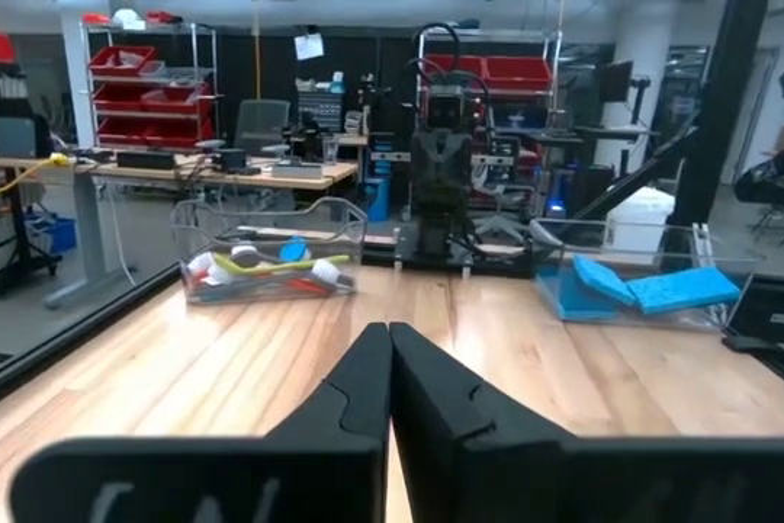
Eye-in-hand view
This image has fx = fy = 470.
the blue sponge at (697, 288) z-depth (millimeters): 580
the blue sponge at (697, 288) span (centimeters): 11.2
